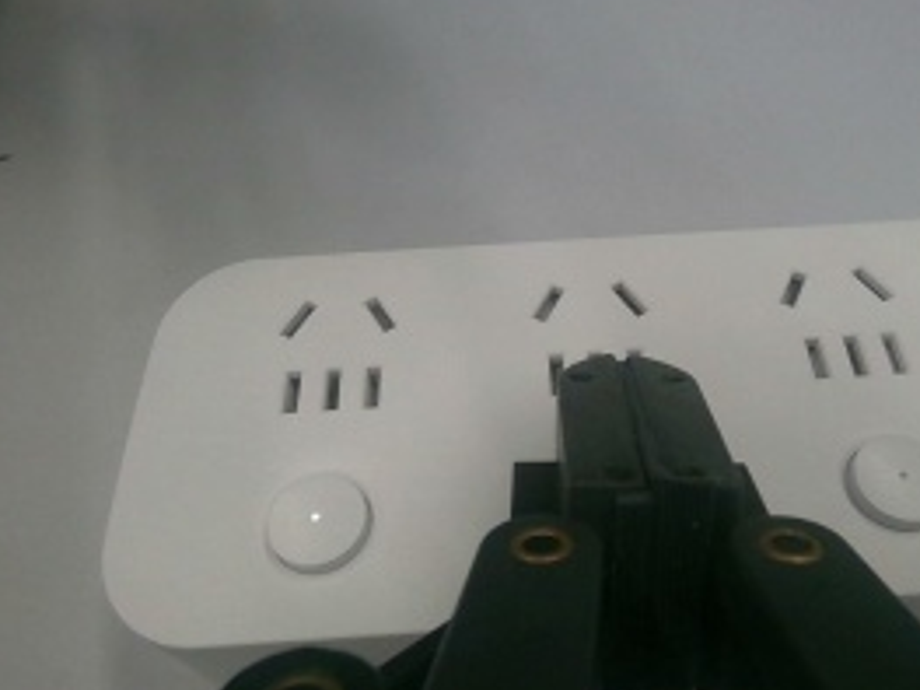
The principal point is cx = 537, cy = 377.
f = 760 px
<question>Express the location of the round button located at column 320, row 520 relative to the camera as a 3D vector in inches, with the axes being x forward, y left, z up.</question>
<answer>[4.2, 1.2, -0.8]</answer>
